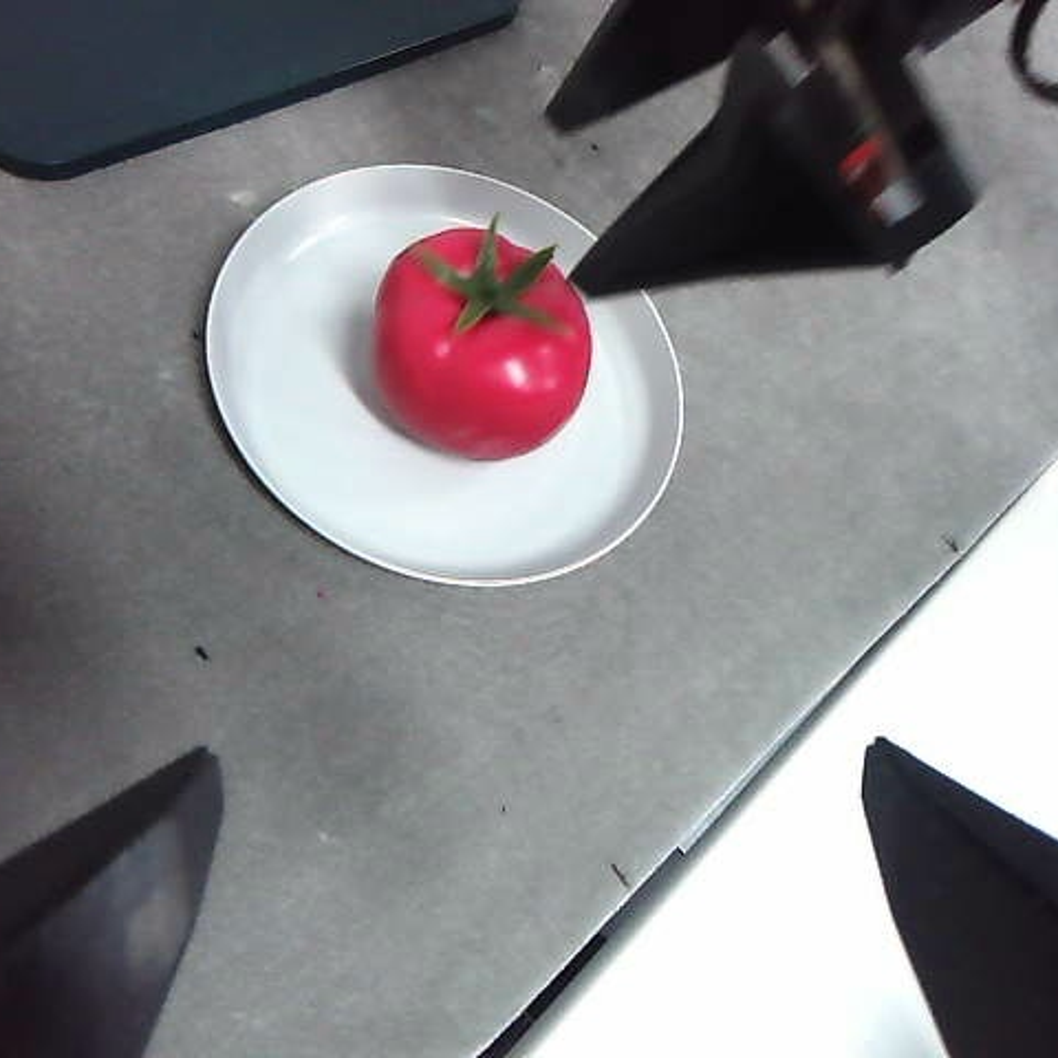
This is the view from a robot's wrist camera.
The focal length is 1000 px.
front-most of the glossy red tomato at (481,347), the dark flat tray at (155,67): glossy red tomato
the dark flat tray at (155,67) → the grey plate at (331,474) length (mm): 189
the grey plate at (331,474) depth (mm): 362
the glossy red tomato at (481,347) measured width (mm): 77
